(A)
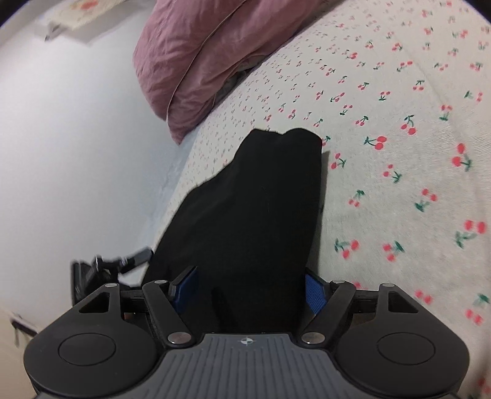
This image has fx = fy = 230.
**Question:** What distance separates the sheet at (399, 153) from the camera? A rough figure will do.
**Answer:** Estimated at 0.13 m.

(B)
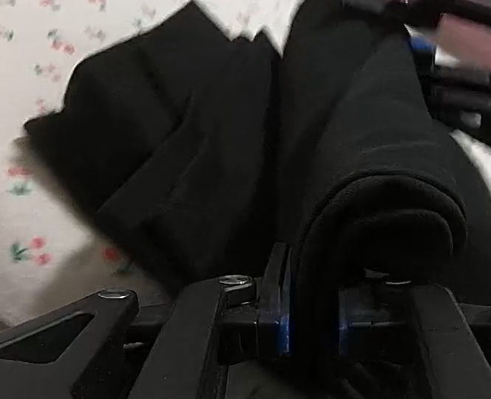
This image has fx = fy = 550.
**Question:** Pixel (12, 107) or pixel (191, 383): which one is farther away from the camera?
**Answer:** That would be pixel (12, 107).

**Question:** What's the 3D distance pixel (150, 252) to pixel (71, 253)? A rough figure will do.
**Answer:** It's about 0.03 m.

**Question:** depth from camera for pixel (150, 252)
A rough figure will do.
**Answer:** The depth is 0.19 m.

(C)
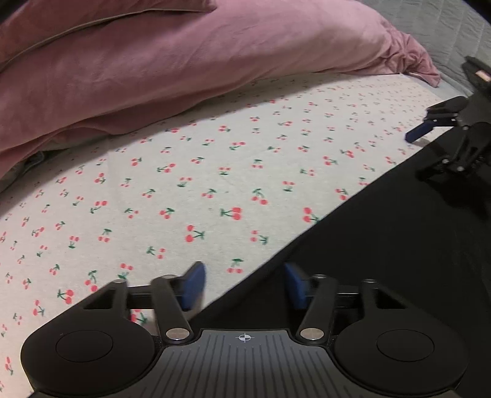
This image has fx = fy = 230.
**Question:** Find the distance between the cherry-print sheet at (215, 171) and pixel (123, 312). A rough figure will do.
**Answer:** About 0.16 m.

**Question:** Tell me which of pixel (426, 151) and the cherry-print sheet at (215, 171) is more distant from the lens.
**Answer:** It's pixel (426, 151).

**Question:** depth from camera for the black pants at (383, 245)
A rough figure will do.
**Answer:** I'd estimate 0.16 m.

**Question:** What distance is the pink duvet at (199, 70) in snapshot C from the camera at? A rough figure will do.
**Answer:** It's roughly 0.24 m from the lens.

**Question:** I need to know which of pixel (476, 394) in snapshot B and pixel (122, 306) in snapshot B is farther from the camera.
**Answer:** Pixel (122, 306) in snapshot B sits farther back.

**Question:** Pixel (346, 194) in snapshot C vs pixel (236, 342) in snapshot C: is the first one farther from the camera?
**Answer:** yes

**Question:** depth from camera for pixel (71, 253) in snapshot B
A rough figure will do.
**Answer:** The depth is 0.19 m.

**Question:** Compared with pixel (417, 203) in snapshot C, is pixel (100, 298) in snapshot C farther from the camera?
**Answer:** no

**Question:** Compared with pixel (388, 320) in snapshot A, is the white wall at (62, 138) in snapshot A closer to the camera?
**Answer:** no

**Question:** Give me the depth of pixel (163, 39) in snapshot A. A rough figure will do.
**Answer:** That's 0.49 m.

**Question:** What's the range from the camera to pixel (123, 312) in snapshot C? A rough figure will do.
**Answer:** Maybe 0.07 m.

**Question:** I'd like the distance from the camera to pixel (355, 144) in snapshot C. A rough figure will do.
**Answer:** About 0.25 m from the camera.

